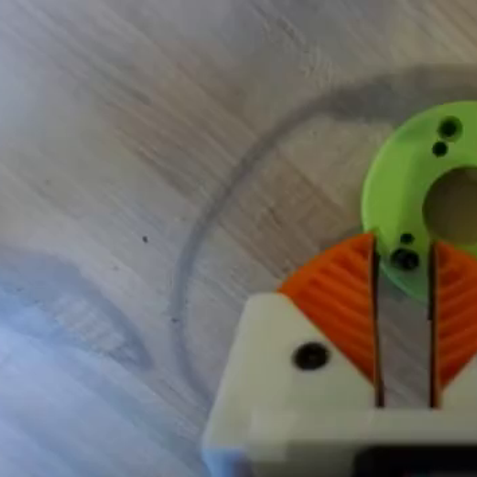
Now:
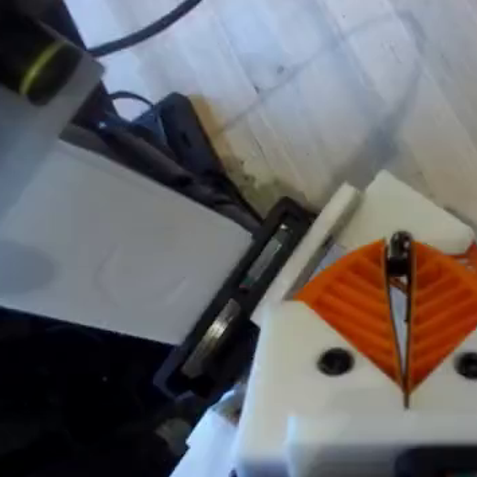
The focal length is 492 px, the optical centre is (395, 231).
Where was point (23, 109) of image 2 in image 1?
out of view
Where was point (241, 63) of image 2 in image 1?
out of view
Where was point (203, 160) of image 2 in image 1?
out of view
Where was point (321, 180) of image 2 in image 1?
out of view
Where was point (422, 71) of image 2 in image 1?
out of view
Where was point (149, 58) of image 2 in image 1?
out of view
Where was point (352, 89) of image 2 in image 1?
out of view
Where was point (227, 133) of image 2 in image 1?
out of view
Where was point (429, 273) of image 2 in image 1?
on the gripper
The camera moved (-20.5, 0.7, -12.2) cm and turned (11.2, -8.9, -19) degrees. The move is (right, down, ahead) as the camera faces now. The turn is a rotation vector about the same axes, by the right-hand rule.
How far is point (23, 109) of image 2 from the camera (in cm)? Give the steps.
Match in image 1: out of view, so can't triangulate
Estimated depth ≈ 13.3 cm
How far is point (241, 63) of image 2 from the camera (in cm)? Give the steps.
Match in image 1: out of view, so can't triangulate
Estimated depth ≈ 43.3 cm
